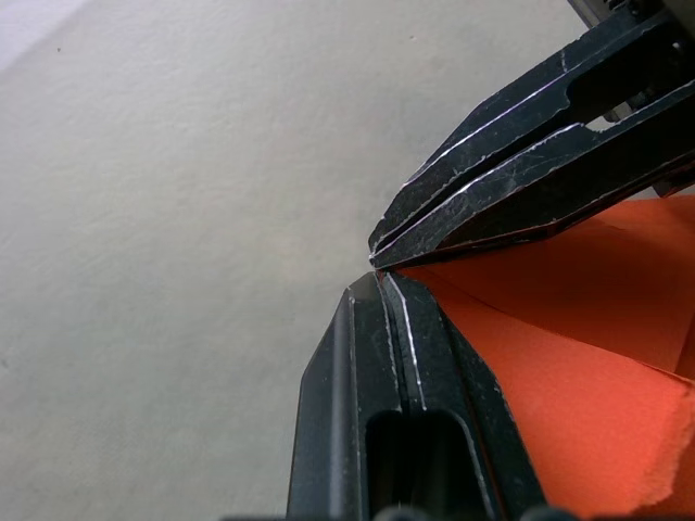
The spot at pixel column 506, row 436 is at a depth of 0.057 metres.
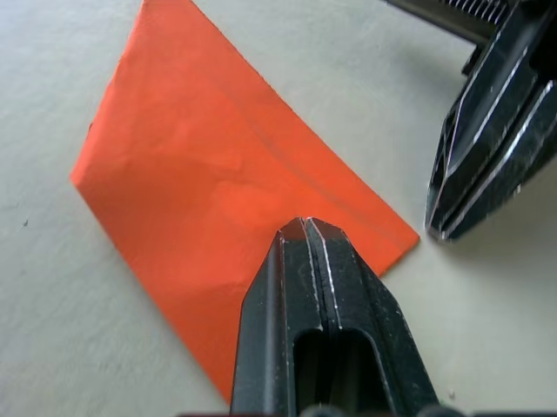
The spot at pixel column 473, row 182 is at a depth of 0.091 metres.
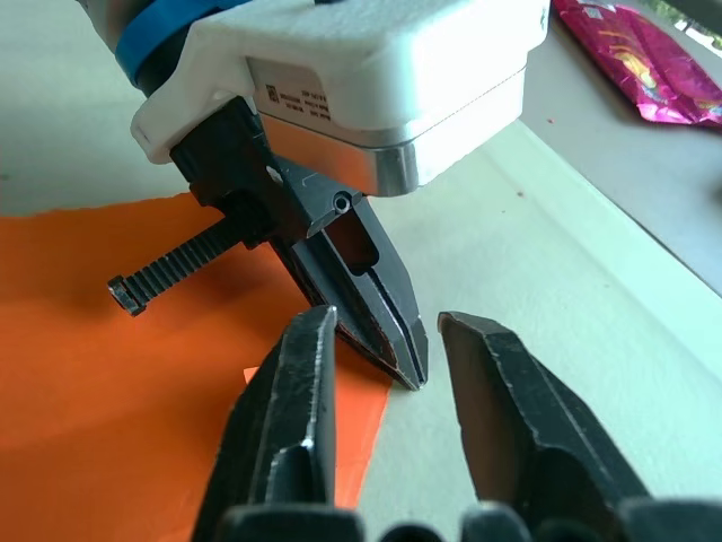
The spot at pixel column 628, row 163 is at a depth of 0.291 metres.
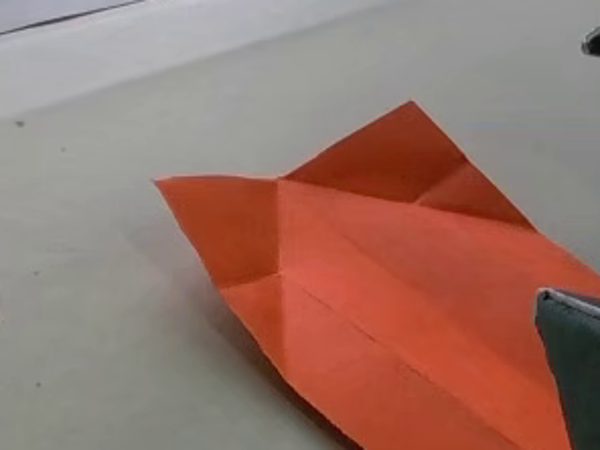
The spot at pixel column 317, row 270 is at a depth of 0.256 metres.
